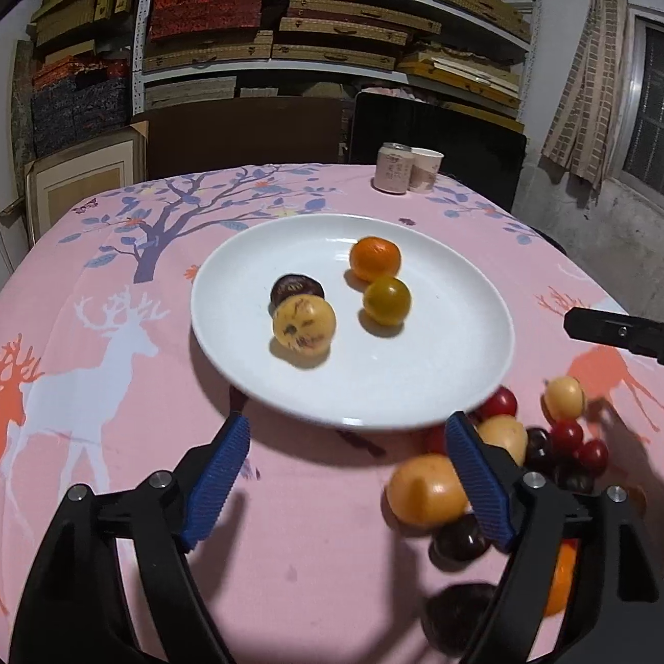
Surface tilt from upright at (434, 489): 82°
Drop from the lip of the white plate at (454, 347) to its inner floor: 3.1 cm
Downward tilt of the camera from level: 44°
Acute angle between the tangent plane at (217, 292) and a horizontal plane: 45°
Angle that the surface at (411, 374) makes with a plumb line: 88°
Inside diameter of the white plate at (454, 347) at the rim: 24.7 cm
